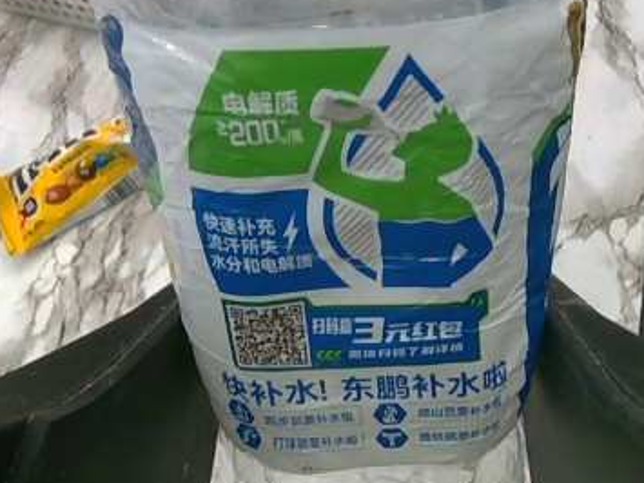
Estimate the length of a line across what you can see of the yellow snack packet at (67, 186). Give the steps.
Physical size ≈ 4.3 cm
Endpoints: (52, 151), (81, 220)
Apparent size = √((81 − 52)² + (220 − 151)²) = 75 px
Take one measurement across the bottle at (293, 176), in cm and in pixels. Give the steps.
Physical size ≈ 5.1 cm
Endpoints: (147, 176), (559, 176)
Apparent size = 559 − 147 = 412 px
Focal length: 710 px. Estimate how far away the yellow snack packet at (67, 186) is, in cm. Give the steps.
Depth = focal length × physical size ÷ apparent size = 710 × 4.3 ÷ 75 = 40.7 cm
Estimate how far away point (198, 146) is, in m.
0.079
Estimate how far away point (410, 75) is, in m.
0.075
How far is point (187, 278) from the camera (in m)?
0.093
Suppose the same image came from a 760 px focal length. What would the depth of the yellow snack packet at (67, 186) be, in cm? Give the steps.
Depth = focal length × physical size ÷ apparent size = 760 × 4.3 ÷ 75 = 43.6 cm
